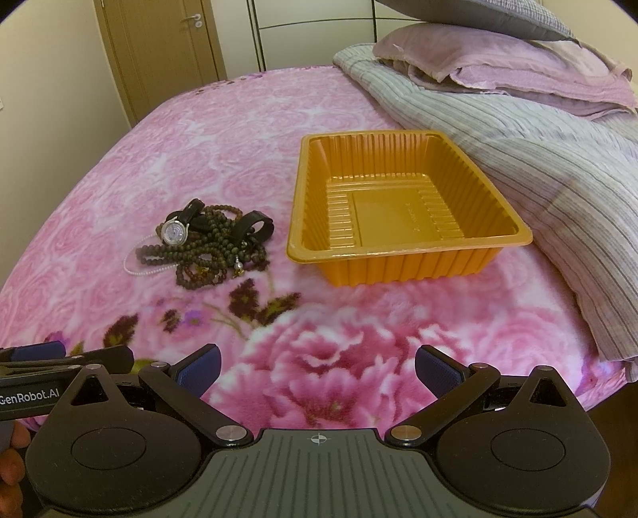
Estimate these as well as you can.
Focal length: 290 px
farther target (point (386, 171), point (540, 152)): Point (386, 171).
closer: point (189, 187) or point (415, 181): Point (415, 181).
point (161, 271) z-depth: 316 mm.
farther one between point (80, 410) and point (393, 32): Point (393, 32).
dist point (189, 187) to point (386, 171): 329 mm.
